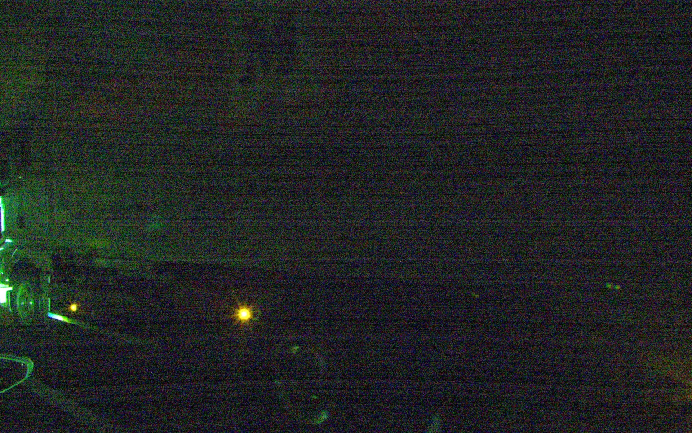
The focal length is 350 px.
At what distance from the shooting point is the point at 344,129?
207cm

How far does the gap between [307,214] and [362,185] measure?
46cm

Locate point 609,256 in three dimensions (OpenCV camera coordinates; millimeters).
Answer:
(1042, 128, 1400)

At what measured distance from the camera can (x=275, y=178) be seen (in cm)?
218

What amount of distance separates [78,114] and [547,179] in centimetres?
450

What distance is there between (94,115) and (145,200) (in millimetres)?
1294

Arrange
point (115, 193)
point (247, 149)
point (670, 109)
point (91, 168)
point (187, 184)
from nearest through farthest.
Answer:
point (670, 109) < point (247, 149) < point (187, 184) < point (115, 193) < point (91, 168)

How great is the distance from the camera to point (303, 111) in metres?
2.23

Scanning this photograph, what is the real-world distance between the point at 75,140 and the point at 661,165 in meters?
4.90

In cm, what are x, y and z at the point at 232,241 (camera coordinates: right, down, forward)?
(-82, 13, 254)

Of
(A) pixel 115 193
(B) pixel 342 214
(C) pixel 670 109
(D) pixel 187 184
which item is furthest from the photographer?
(A) pixel 115 193

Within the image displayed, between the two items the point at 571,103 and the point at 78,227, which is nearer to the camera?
the point at 571,103

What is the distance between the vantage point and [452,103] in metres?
1.76

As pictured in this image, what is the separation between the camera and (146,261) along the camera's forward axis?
10.9 ft

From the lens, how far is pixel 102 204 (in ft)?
11.6

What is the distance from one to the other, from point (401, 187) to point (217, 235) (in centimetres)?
147

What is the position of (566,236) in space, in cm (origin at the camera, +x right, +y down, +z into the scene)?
(93, 5, 149)

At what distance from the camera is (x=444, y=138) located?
1.77 m

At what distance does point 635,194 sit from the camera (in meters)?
1.39

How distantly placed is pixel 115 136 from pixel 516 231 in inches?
142

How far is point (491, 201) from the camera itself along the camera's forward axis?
1.67 metres

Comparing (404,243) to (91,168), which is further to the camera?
(91,168)

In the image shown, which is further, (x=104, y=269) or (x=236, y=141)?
(x=104, y=269)
